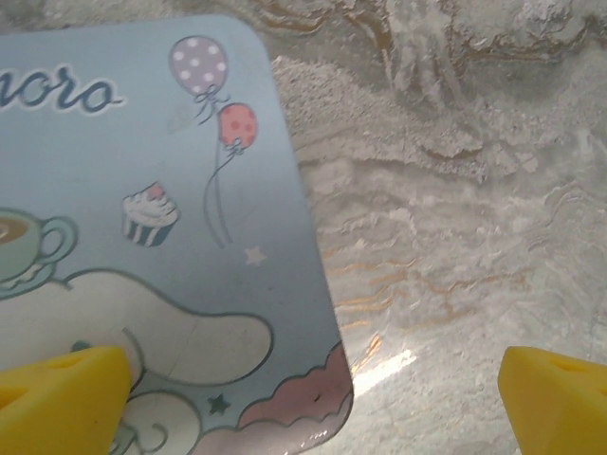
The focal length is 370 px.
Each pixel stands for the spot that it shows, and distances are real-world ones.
Prompt: Estimate the distance that separates point column 117, row 257 and point column 93, row 293.
Response: 0.011 m

Prompt: Point column 93, row 293 — depth?
Response: 0.094 m

Prompt: Roughly how far is point column 67, row 388 from point column 204, row 123 in the actual scene?
Response: 0.070 m

Prompt: Give me the range from the camera to point column 117, row 257.
Response: 0.096 m

